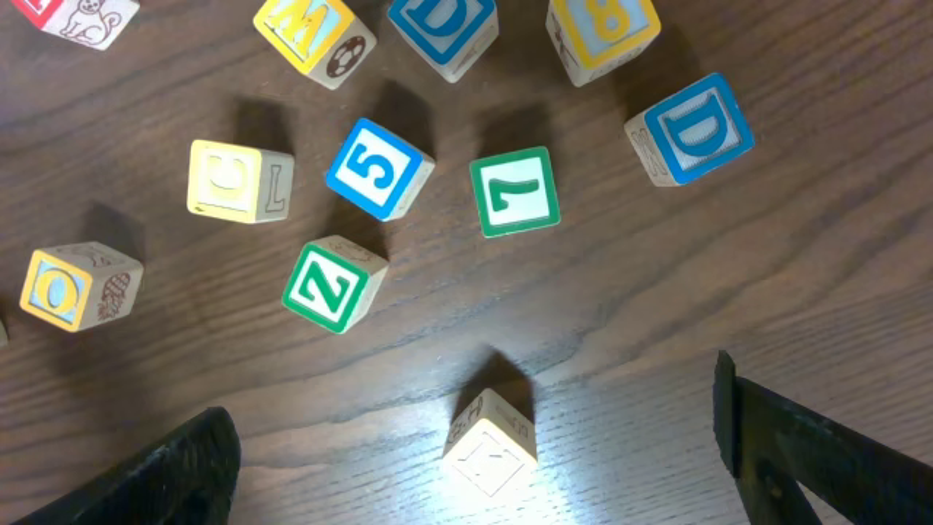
My fingers vs the yellow block located at x=302, y=24: how far apart, left to right?
Answer:
6.2 cm left
Quick one: depth of the yellow block located at x=302, y=24?
Answer:
~18.0 cm
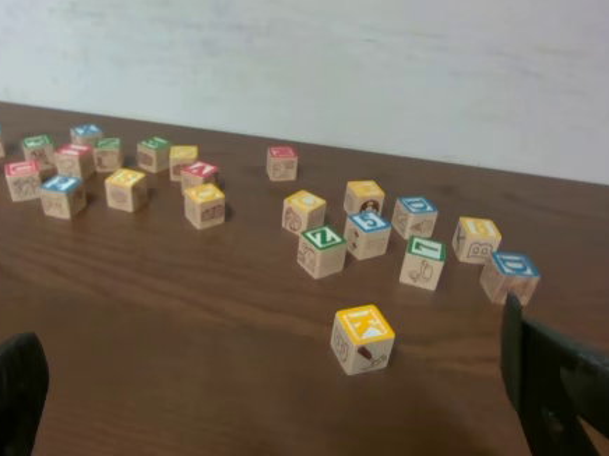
My fingers vs the yellow block located at x=361, y=318: how far apart, left to right?
Answer:
6.4 cm right
Quick one: depth of the yellow block located at x=361, y=318?
Answer:
~30.6 cm
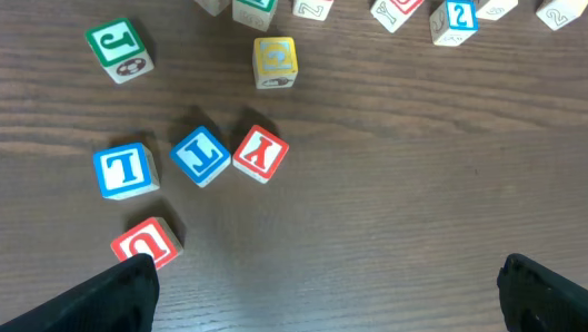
My fingers vs the block located at x=113, y=39: how far apart, left to right?
Answer:
14.5 cm left
Quick one: depth of the block located at x=113, y=39?
Answer:
~24.7 cm
